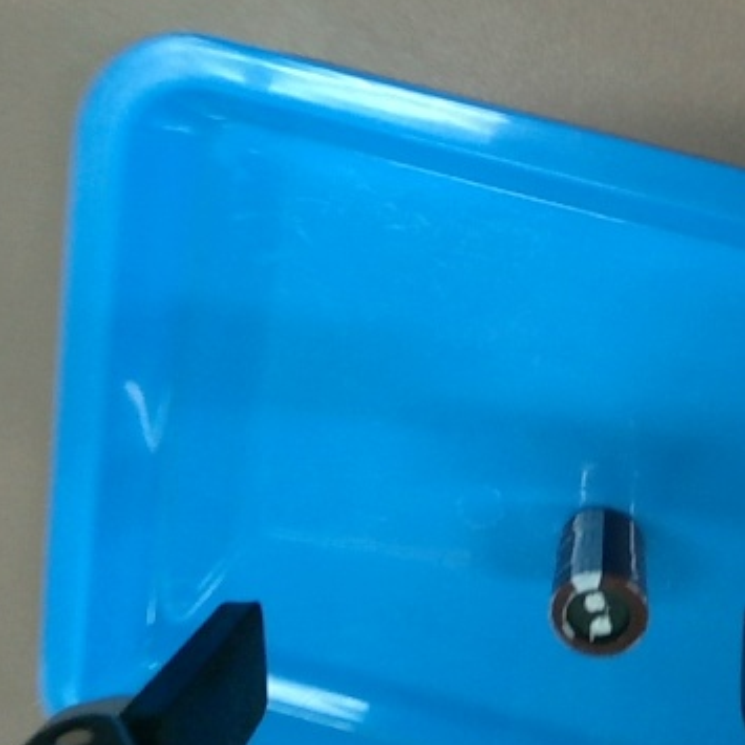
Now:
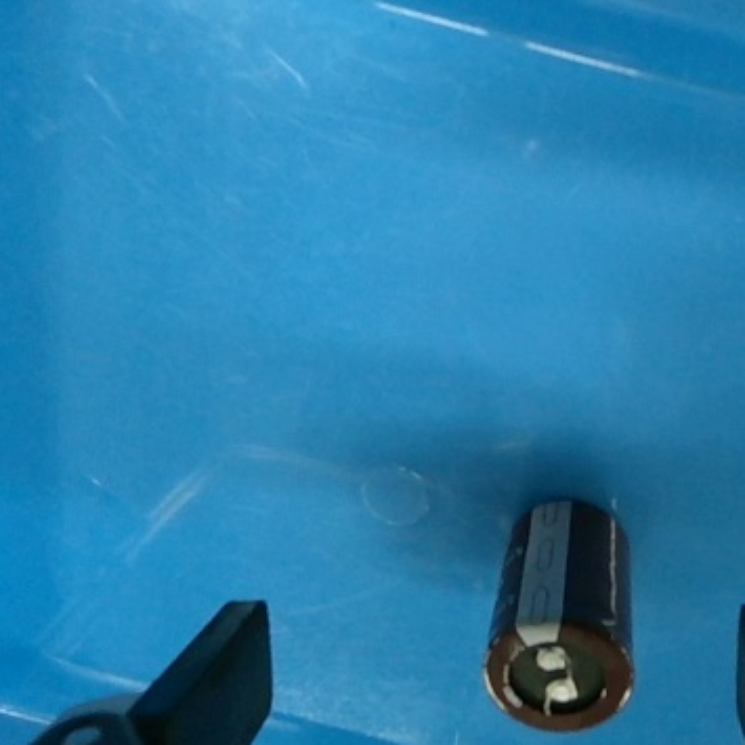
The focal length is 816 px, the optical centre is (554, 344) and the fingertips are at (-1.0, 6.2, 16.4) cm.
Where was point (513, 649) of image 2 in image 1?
[569, 595]
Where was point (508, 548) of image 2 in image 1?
[561, 540]
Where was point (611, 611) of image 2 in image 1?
[633, 571]
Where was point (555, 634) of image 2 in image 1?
[597, 583]
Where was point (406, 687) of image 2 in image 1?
[481, 654]
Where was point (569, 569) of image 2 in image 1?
[605, 546]
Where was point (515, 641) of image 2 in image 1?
[570, 589]
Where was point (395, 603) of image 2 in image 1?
[476, 587]
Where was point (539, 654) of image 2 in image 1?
[586, 599]
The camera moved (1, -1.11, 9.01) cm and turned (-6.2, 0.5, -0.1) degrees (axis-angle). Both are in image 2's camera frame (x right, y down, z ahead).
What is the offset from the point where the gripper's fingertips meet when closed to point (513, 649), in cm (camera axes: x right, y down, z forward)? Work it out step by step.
Same point in image 1: (569, 595)
Lens distortion: small
With the camera's turn undone = (569, 595) rotated by (6.2, -0.5, 0.1) degrees = (561, 501)
Parallax in y = 501 - 649 = -148 px
Pixels from centre = 501 - 344 = 157 px
Depth = (focal length * move down - pixels from centre * move ahead) / parallax = (816 * (-1.11) - 157 * 9.01) / (-148) = (-905.76 - 1414.57) / (-148) = -2320.33 / (-148) = 15.7 cm
Right of the camera = (x - centre x) * depth / focal length = (513 - 554) * 15.7 / 816 = -0.8 cm
Down from the camera = (y - centre y) * depth / focal length = (649 - 344) * 15.7 / 816 = 5.9 cm
Offset = (right, down, depth) - fingertips = (-0.8, 5.9, 15.7) - (-1.0, 6.2, 16.4) = (0.2, -0.3, -0.7) cm
Between the fingers? yes
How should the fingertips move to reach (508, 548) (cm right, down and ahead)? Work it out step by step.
Same point in image 1: (561, 540)
Lens distortion: small
With the camera's turn undone = (561, 540) rotated by (6.2, -0.5, 0.1) degrees = (554, 449)
Parallax in y = 449 - 548 = -99 px
Pixels from centre = 449 - 344 = 105 px
Depth = (focal length * move down - pixels from centre * move ahead) / parallax = (816 * (-1.11) - 105 * 9.01) / (-99) = (-905.76 - 946.05) / (-99) = -1851.81 / (-99) = 18.7 cm
Right of the camera = (x - centre x) * depth / focal length = (508 - 554) * 18.7 / 816 = -1.1 cm
Down from the camera = (y - centre y) * depth / focal length = (548 - 344) * 18.7 / 816 = 4.7 cm
Offset = (right, down, depth) - fingertips = (-1.1, 4.7, 18.7) - (-1.0, 6.2, 16.4) = (-0.1, -1.5, 2.3) cm
Between the fingers? no
